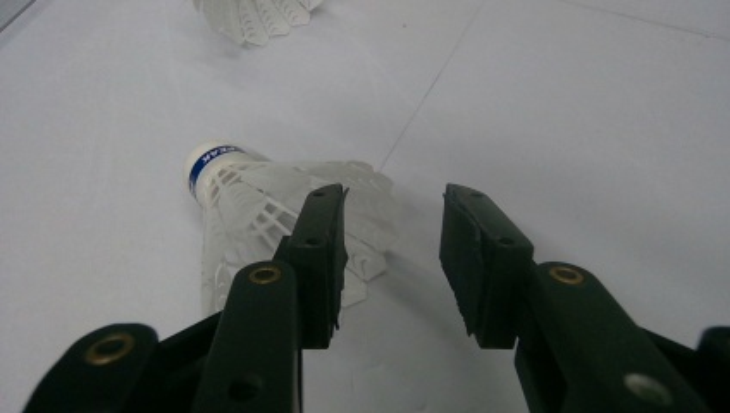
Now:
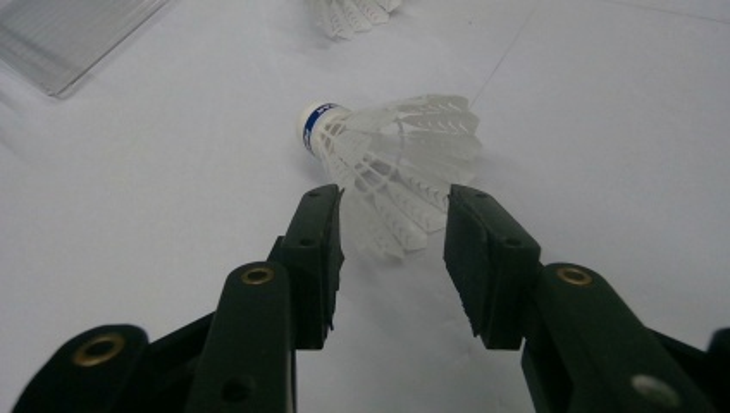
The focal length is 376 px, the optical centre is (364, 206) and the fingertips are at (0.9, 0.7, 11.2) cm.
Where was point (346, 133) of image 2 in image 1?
[238, 186]
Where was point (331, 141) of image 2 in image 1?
[218, 193]
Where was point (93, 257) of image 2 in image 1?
out of view
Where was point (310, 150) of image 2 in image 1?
[196, 198]
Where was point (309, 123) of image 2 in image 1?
[195, 168]
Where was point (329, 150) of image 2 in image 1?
[213, 203]
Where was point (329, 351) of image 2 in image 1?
out of view
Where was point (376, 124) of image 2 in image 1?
[276, 184]
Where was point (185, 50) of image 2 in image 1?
[69, 56]
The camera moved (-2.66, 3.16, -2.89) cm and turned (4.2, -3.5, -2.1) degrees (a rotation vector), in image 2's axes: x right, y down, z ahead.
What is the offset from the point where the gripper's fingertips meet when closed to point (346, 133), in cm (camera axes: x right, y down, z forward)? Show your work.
Same point in image 1: (238, 186)
Lens distortion: small
Without the rotation = (238, 186) rotated by (-4.2, 3.5, 2.1) degrees = (264, 210)
Shift in x = 264 − 346 = -82 px
Pixels from centre = 264 − 364 = -100 px
Depth = (focal length × move right − pixels from centre × move ahead) ÷ shift = (376 × (-2.66) − (-100) × (-2.89)) ÷ (-82) = (-1000.16 − 289) ÷ (-82) = -1289.16 ÷ (-82) = 15.7 cm
Right of the camera = (x − centre x) × depth ÷ focal length = (346 − 364) × 15.7 ÷ 376 = -0.8 cm
Down from the camera = (y − centre y) × depth ÷ focal length = (133 − 206) × 15.7 ÷ 376 = -3.0 cm
Offset = (right, down, depth) − fingertips = (-0.8, -3.0, 15.7) − (0.9, 0.7, 11.2) = (-1.7, -3.7, 4.5) cm
Between the fingers? no
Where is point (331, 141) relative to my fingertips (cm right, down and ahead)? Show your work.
Same point in image 1: (218, 193)
Lens distortion: small
Without the rotation = (218, 193) rotated by (-4.2, 3.5, 2.1) degrees = (244, 216)
Shift in x = 244 − 331 = -87 px
Pixels from centre = 244 − 364 = -120 px
Depth = (focal length × move right − pixels from centre × move ahead) ÷ shift = (376 × (-2.66) − (-120) × (-2.89)) ÷ (-87) = (-1000.16 − 346.8) ÷ (-87) = -1346.96 ÷ (-87) = 15.5 cm
Right of the camera = (x − centre x) × depth ÷ focal length = (331 − 364) × 15.5 ÷ 376 = -1.4 cm
Down from the camera = (y − centre y) × depth ÷ focal length = (141 − 206) × 15.5 ÷ 376 = -2.7 cm
Offset = (right, down, depth) − fingertips = (-1.4, -2.7, 15.5) − (0.9, 0.7, 11.2) = (-2.3, -3.4, 4.3) cm
Between the fingers? no
